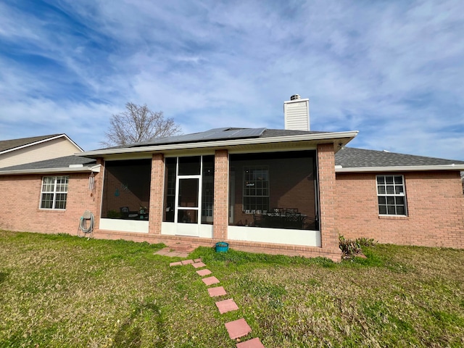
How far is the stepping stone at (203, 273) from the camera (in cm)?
462.5
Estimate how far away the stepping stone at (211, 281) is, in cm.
418.8
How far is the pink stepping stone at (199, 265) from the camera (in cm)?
508.2
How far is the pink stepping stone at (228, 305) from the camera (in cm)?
325.0
